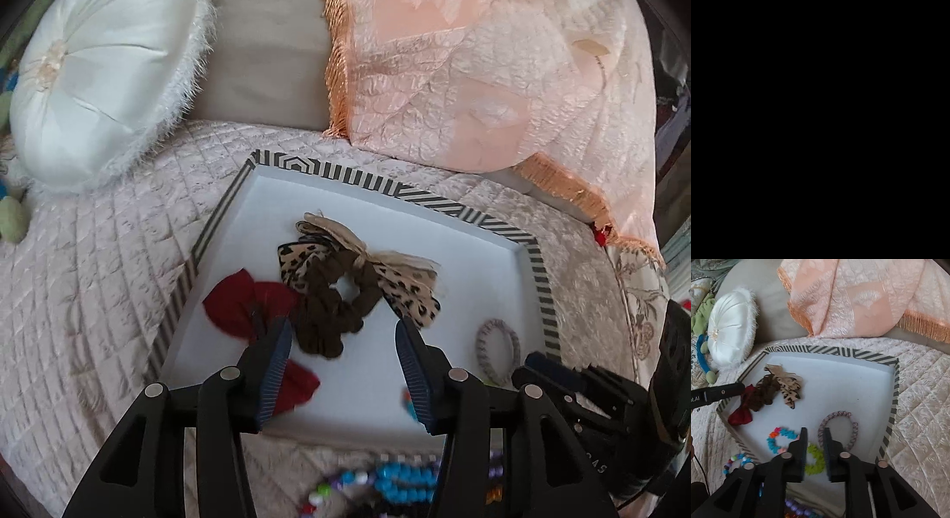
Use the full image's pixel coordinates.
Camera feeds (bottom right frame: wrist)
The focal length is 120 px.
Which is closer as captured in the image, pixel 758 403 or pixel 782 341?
pixel 758 403

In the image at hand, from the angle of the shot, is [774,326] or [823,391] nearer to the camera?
[823,391]

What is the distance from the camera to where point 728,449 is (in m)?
0.179

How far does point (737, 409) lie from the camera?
0.706 ft

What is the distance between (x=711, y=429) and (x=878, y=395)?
16.07 inches

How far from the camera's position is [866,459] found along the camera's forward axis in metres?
0.122

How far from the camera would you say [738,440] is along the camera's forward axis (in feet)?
0.528

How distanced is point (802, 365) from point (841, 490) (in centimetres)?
24.5

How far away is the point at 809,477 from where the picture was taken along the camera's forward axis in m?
0.125

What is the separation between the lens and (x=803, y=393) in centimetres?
21.5

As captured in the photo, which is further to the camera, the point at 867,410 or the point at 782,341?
the point at 782,341

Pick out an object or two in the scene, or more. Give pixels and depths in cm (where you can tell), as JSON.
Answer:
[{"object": "pinkish hair tie", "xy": [840, 413]}, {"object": "leopard bow", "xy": [766, 394], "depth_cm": 21.4}, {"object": "blue frilly ring", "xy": [771, 442]}, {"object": "red bow", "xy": [740, 416], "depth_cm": 20.5}, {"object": "striped-rimmed white box", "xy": [831, 351], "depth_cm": 23.1}]

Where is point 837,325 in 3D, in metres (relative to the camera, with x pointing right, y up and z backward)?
(0.049, 0.172, -0.304)

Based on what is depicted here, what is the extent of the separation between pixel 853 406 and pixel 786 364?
0.632 feet

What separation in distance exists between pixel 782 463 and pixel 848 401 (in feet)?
0.454

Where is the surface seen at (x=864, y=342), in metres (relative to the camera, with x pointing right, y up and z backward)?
(0.111, 0.116, -0.281)

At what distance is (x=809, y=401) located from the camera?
20.1cm

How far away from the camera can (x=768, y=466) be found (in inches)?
2.50
